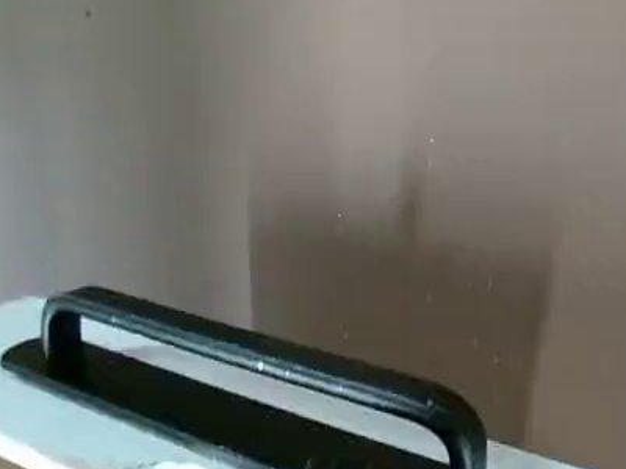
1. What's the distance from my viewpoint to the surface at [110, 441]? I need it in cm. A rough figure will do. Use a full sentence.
The surface at [110, 441] is at a depth of 18 centimetres.
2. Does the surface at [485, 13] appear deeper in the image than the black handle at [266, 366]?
Yes
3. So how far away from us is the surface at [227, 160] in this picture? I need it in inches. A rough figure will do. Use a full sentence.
The surface at [227, 160] appears at a camera distance of 15 inches.
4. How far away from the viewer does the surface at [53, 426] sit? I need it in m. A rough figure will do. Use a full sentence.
The range from the camera to the surface at [53, 426] is 0.18 metres.
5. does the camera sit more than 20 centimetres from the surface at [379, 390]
No
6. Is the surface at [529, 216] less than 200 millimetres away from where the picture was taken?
No
